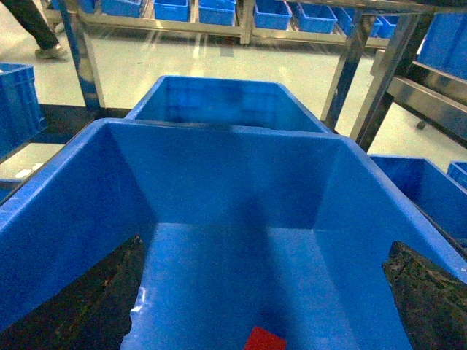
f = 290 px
**Question:** Report fingertip-to-blue bin located at (x=252, y=218) range.
**Answer:** 383mm

